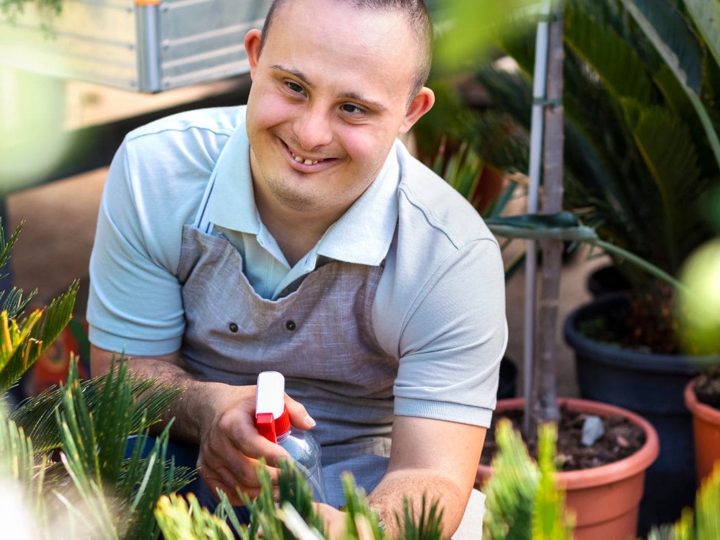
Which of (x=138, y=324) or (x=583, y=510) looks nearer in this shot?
(x=138, y=324)

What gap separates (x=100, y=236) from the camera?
172cm

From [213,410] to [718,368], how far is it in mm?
1395

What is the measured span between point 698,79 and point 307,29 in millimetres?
957

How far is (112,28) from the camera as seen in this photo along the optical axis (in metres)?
2.17

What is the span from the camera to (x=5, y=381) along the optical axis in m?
0.86

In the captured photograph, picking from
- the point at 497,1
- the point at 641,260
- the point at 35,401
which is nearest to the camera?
the point at 497,1

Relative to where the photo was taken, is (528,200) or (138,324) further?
(528,200)

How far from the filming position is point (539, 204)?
2389mm

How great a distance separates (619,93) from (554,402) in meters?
0.69

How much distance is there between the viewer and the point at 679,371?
256 cm

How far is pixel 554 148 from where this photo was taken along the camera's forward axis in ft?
7.02

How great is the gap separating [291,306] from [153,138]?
0.35 meters

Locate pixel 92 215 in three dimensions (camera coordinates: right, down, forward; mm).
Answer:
(-1077, -220, 4486)

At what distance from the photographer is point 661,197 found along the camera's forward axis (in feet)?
8.77

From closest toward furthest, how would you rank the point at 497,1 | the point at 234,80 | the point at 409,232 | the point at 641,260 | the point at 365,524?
the point at 497,1 → the point at 365,524 → the point at 409,232 → the point at 641,260 → the point at 234,80

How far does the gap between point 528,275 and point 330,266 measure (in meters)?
0.76

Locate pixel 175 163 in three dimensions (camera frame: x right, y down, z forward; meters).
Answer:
(-0.29, -0.17, 1.74)

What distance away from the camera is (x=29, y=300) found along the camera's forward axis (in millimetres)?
950

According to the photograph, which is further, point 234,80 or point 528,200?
point 234,80

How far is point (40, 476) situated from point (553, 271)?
157 centimetres

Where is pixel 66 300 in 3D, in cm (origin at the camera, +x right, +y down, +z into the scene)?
(-25, 3, 96)

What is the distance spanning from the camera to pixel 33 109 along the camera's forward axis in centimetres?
54
